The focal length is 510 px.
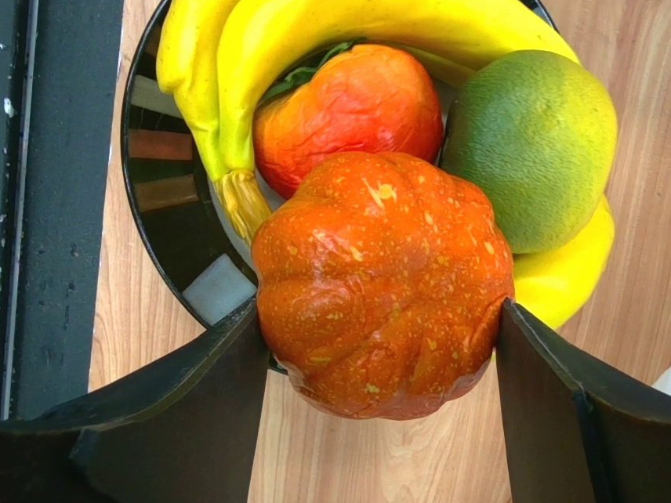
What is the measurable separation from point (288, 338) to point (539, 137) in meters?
0.094

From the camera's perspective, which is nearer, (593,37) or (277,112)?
(277,112)

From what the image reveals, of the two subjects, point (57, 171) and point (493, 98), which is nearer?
point (493, 98)

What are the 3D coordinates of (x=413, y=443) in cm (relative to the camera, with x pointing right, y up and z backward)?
(4.7, -11.4, -29.4)

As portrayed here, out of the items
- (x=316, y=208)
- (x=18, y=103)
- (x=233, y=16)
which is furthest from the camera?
(x=18, y=103)

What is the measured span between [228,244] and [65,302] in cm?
8.6

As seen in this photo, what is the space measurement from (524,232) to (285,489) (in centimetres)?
20.6

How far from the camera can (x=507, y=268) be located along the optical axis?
137 millimetres

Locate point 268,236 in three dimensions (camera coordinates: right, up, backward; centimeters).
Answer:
(-1.7, 0.4, -13.1)

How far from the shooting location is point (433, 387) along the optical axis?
12.8 cm

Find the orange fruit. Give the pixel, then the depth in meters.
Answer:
(384, 284), 0.124 meters

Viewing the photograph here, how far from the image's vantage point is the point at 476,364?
0.131 metres

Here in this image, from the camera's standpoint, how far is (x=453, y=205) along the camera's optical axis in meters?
0.134

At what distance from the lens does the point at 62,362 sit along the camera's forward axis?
0.256 meters

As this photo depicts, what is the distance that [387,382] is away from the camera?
0.124m

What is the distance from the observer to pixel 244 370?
0.405 ft

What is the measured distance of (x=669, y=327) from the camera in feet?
1.044

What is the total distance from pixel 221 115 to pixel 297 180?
37 mm
